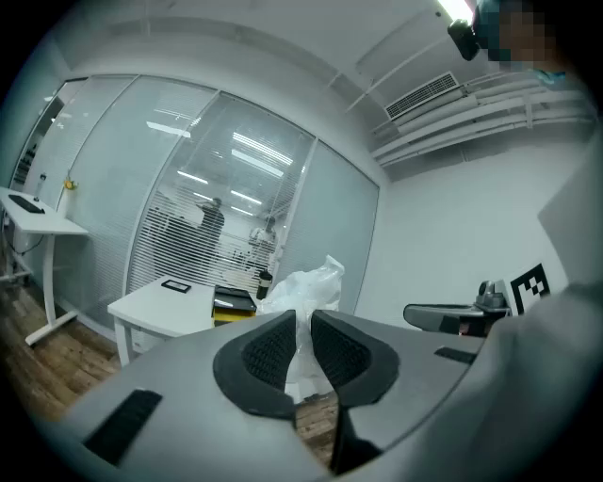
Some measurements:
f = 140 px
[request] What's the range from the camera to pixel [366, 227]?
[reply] About 159.2 cm.
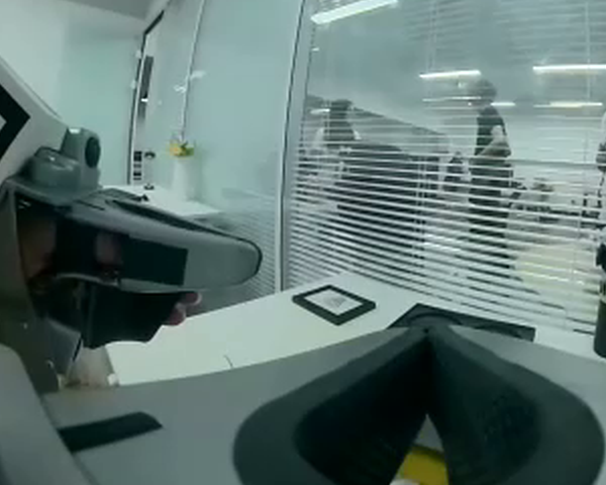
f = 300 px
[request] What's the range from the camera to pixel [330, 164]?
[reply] About 90.4 cm.
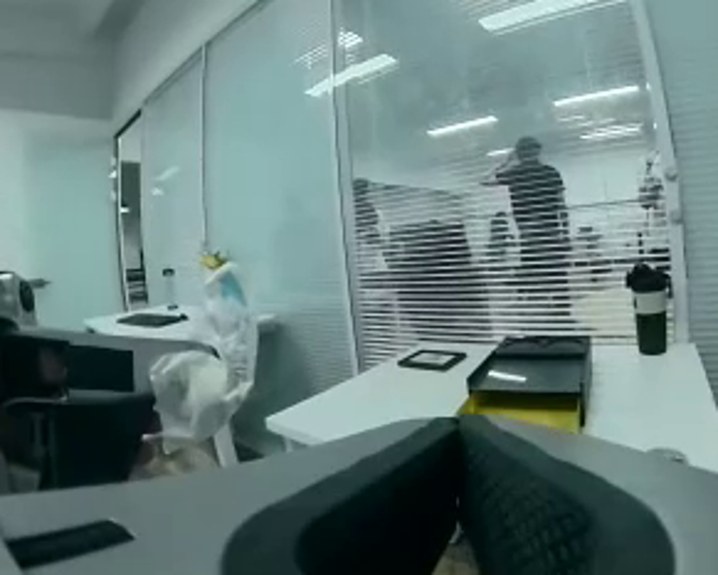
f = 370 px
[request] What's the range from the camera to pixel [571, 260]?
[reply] About 85.8 cm.
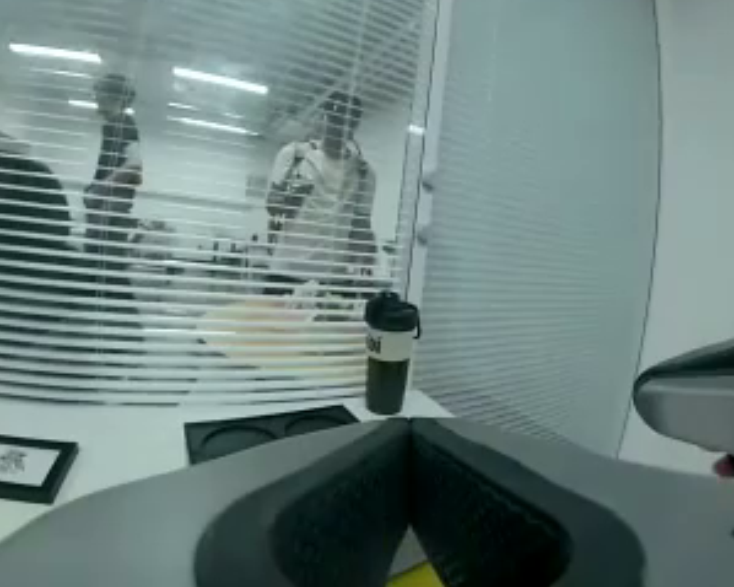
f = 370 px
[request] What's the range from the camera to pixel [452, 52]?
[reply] About 66.1 cm.
